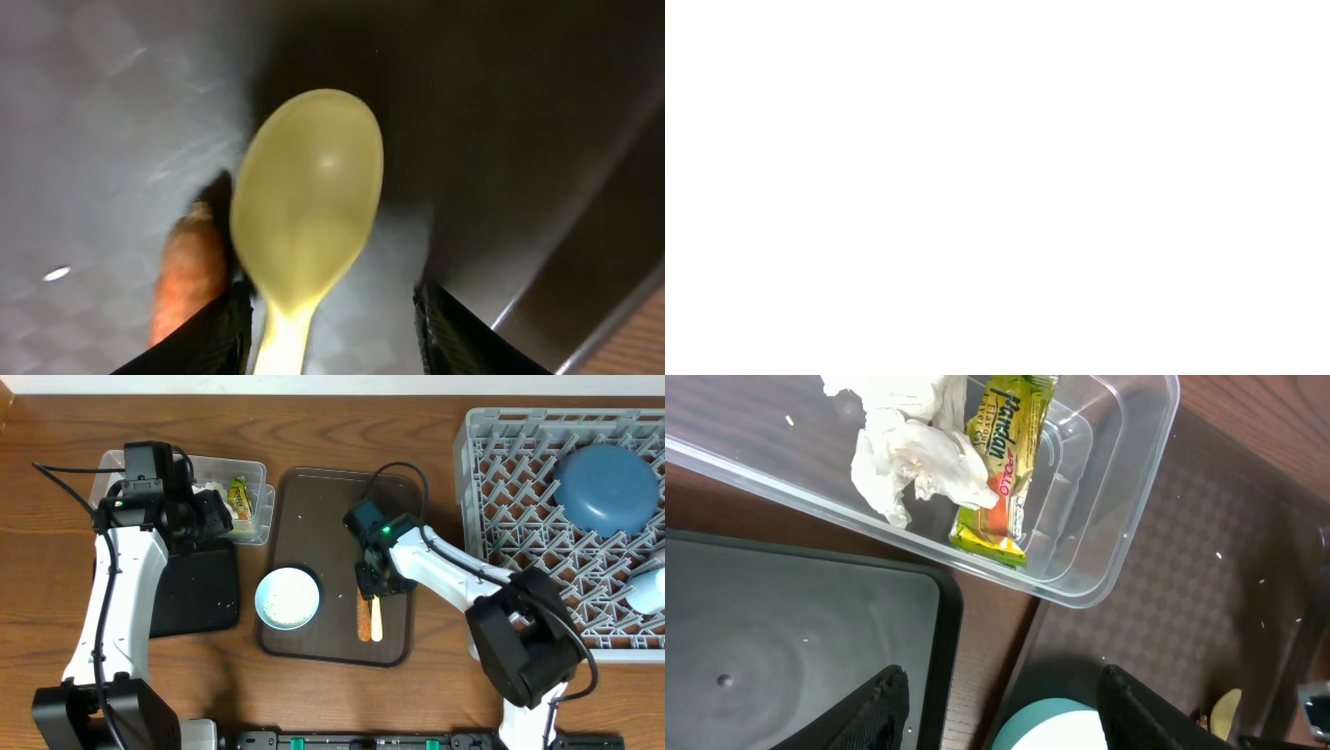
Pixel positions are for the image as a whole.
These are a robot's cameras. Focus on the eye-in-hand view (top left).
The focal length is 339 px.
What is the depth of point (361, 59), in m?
0.070
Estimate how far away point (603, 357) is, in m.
0.108
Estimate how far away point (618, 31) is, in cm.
6.7
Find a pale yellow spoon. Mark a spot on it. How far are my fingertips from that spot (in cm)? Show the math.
Where the fingertips would meet: pixel (328, 310), depth ≈ 9.5 cm
Pale yellow spoon: pixel (310, 198), depth ≈ 7.7 cm
Ahead = object depth - fingertip depth = 7.7 - 9.5 = -1.8 cm
Right of the fingertips ≈ -0.4 cm
Down from the fingertips ≈ -3.2 cm
Total distance = √(ahead² + right² + down²) = √((-1.8)² + (-0.4)² + (-3.2)²) = 3.7 cm
